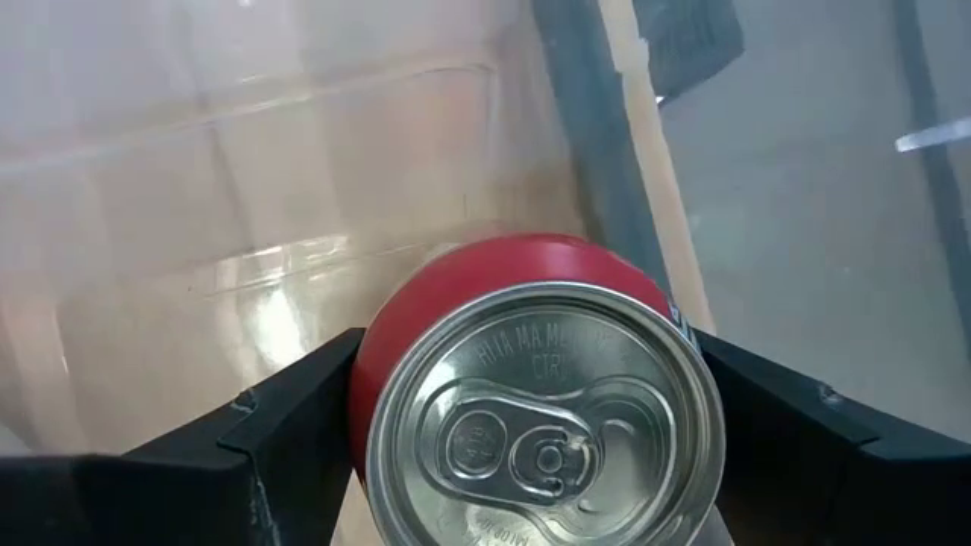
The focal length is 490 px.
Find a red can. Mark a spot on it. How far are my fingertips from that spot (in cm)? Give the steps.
Where the fingertips would meet: pixel (530, 356), depth ≈ 10.9 cm
Red can: pixel (531, 378), depth ≈ 7.8 cm
Forward = object depth - fingertip depth = 7.8 - 10.9 = -3.1 cm
Right of the fingertips ≈ -0.3 cm
Down from the fingertips ≈ -0.2 cm
Straight-line distance = √(forward² + right² + down²) = √((-3.1)² + (-0.3)² + (-0.2)²) = 3.1 cm
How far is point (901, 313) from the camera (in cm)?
22.9
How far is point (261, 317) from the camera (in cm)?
20.2
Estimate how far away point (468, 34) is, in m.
0.21
